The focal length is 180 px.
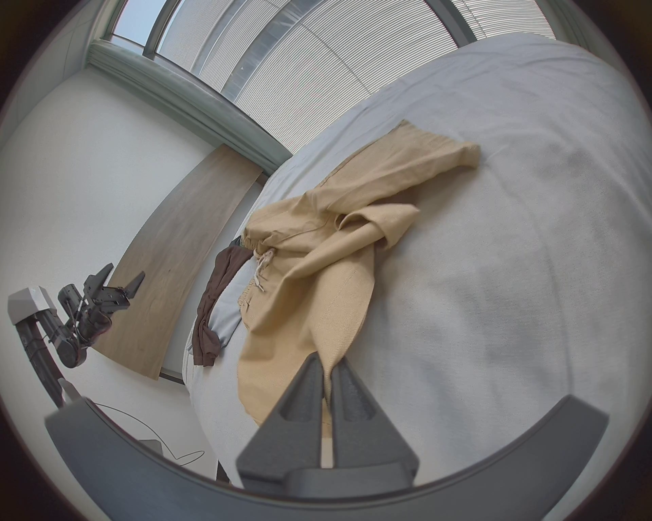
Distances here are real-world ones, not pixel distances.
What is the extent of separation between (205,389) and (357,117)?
3.190ft

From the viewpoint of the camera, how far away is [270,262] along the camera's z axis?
1.080ft

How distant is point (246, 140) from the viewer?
1021 millimetres

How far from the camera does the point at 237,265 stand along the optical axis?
446mm

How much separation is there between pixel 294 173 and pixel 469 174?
0.666m

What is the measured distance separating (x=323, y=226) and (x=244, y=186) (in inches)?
45.24

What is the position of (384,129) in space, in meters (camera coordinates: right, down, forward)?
(0.129, -0.289, 0.320)

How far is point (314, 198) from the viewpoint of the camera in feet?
0.631

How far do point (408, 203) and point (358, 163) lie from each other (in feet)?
0.599

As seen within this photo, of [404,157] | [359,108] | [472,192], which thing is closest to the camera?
[472,192]

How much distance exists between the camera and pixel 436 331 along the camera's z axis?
10.9cm

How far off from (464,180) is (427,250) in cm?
8.7

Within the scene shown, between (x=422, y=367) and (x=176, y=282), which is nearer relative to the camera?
(x=422, y=367)

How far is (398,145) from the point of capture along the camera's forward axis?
0.240m

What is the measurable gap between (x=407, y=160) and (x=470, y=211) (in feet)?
0.331

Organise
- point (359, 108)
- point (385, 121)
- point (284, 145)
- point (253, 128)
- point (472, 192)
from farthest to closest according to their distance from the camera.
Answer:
1. point (284, 145)
2. point (253, 128)
3. point (359, 108)
4. point (385, 121)
5. point (472, 192)

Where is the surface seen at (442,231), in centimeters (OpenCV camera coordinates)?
(10.5, -2.7, 14.0)

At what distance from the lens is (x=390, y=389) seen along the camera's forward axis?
0.356 feet

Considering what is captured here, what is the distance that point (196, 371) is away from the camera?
17.12 inches

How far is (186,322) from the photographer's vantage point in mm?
708

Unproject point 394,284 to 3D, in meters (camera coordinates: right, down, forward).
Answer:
(0.062, 0.020, 0.153)

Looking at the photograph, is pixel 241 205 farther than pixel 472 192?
Yes

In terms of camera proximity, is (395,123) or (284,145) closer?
(395,123)
